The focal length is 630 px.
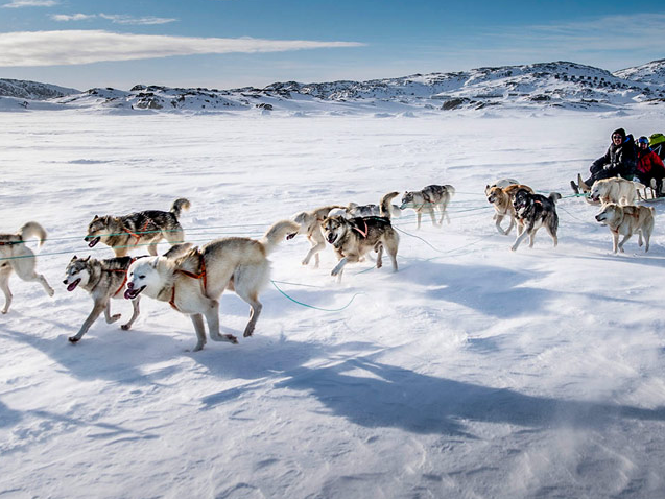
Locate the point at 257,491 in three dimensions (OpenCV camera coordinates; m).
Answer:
(-0.44, 1.43, 3.58)

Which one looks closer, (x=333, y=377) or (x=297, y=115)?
(x=333, y=377)

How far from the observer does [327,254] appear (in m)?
10.7

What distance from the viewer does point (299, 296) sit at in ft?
26.3

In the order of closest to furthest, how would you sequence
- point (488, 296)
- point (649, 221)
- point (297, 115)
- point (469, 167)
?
point (488, 296) → point (649, 221) → point (469, 167) → point (297, 115)

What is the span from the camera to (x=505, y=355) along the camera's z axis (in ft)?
19.4

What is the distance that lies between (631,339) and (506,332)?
1.05 meters

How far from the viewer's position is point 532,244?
11.1 metres

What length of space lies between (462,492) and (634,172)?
12.7 metres

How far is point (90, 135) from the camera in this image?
116 feet

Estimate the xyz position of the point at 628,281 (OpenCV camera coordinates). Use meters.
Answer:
(3.59, 0.44, 8.46)

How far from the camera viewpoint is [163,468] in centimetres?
379

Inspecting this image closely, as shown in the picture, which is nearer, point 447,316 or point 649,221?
point 447,316

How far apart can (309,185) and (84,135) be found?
23.5 metres

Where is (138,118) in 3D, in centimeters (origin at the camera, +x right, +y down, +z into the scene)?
(-1689, -1129, 5372)

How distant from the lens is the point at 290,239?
11600 millimetres

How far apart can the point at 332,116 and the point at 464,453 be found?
179 feet

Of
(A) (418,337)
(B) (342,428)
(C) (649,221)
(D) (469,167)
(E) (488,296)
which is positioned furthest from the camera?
(D) (469,167)

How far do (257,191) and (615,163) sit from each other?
7.89 m

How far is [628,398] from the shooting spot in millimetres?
5020

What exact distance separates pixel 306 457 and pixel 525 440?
1.47 meters

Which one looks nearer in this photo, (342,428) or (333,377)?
(342,428)

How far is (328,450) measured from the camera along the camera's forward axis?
409 cm
